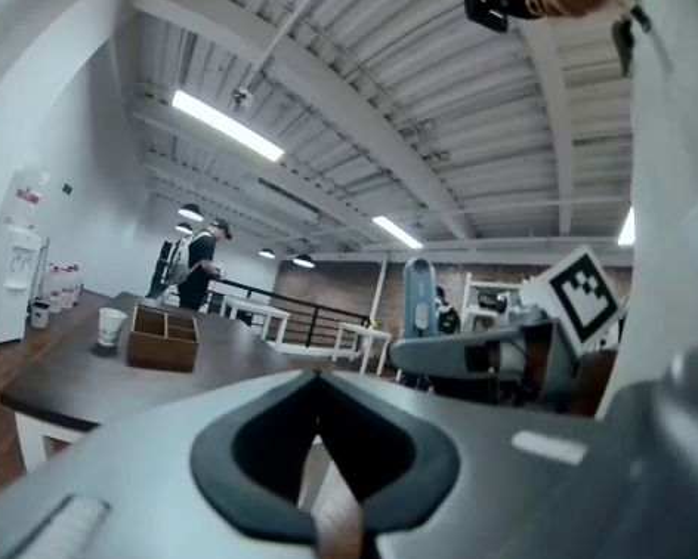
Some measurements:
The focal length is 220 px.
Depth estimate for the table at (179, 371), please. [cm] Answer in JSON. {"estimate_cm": 45}
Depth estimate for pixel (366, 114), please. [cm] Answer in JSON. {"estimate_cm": 179}
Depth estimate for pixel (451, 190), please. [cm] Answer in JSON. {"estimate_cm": 294}
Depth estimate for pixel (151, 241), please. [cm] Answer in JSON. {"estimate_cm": 423}
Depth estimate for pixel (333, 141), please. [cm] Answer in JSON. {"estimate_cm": 244}
